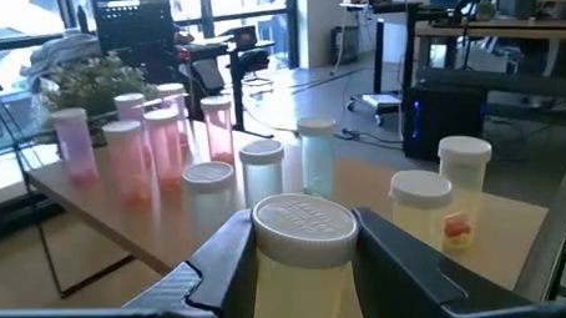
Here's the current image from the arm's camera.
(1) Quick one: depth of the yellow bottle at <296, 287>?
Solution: Around 0.093 m.
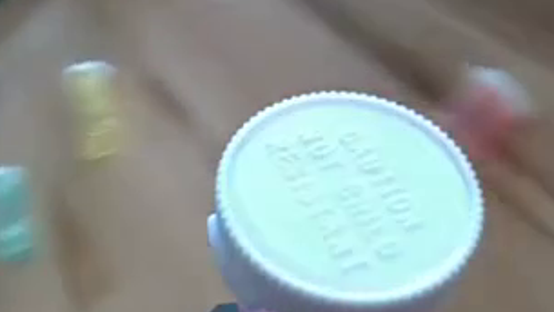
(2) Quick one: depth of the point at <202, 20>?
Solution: Around 0.393 m.
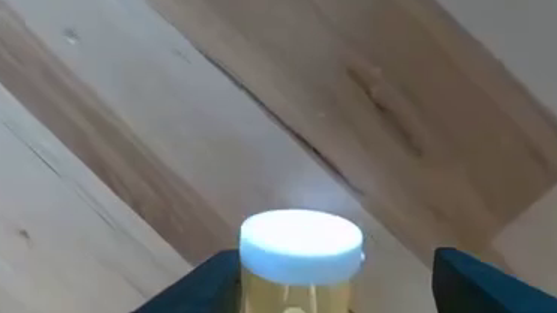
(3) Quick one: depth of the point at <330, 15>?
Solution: Around 0.109 m.
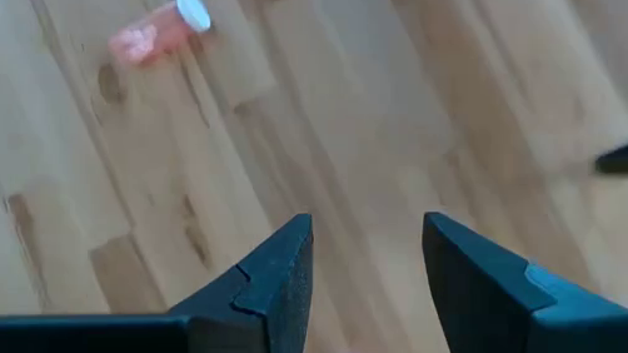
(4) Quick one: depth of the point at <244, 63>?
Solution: Around 0.268 m.
